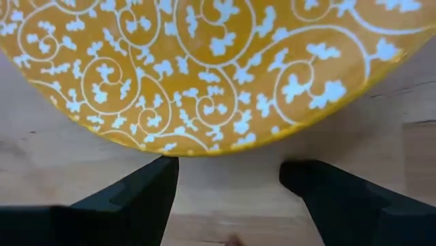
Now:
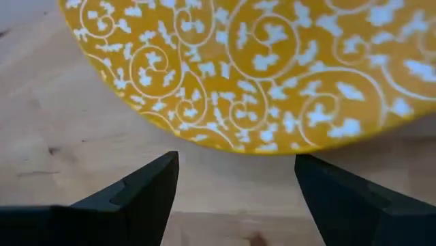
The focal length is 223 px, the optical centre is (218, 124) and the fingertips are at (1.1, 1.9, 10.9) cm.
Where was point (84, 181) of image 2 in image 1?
[36, 179]
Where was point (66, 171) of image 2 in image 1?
[13, 167]
